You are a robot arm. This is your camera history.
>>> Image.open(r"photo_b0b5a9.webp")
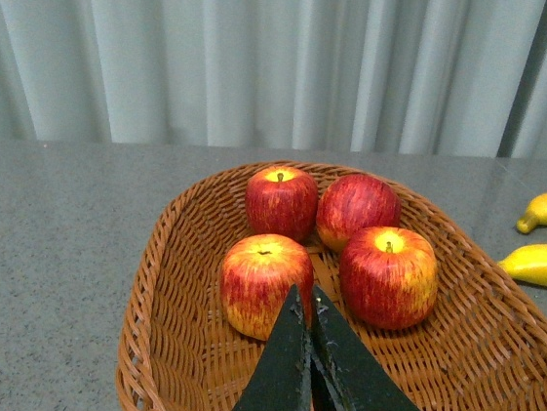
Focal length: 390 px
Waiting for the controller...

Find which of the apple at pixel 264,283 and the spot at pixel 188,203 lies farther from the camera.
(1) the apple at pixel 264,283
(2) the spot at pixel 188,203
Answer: (2)
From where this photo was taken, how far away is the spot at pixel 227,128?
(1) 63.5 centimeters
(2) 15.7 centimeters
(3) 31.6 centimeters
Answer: (1)
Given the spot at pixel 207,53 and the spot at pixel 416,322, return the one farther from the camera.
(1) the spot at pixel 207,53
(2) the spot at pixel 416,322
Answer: (1)
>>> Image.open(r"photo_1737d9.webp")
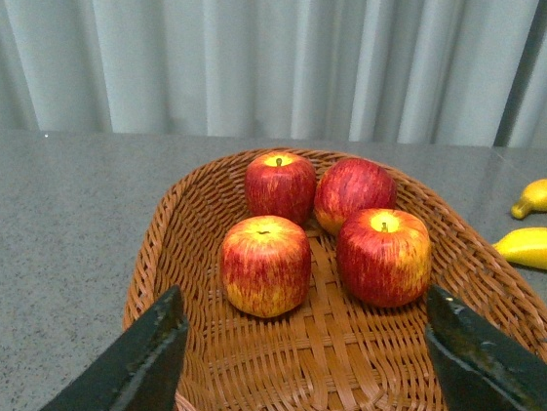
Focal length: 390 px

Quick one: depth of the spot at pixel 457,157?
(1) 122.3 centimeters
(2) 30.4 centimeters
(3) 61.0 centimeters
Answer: (3)
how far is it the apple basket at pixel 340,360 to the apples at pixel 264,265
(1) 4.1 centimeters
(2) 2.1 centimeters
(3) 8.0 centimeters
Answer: (3)
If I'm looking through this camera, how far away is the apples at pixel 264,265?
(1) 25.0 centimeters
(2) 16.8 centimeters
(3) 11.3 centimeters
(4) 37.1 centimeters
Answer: (1)
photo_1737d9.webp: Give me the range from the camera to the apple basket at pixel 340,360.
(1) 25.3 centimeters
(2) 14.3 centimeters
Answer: (1)
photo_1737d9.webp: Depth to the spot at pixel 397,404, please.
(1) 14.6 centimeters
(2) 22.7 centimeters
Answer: (2)
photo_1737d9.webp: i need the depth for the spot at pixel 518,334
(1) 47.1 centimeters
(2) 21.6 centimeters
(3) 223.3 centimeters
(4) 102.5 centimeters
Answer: (2)
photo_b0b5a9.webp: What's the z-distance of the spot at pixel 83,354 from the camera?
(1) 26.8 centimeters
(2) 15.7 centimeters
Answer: (1)
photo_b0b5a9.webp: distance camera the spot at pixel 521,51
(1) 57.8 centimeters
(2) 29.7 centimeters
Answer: (1)
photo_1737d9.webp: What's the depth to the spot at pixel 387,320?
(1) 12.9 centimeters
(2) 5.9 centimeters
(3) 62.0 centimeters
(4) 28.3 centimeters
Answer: (4)
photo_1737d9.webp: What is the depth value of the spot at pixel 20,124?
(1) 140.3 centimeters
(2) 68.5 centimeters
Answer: (2)
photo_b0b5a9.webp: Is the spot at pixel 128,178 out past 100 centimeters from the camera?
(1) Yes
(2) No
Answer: (2)
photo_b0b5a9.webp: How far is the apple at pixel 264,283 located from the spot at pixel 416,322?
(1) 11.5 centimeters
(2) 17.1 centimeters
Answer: (1)
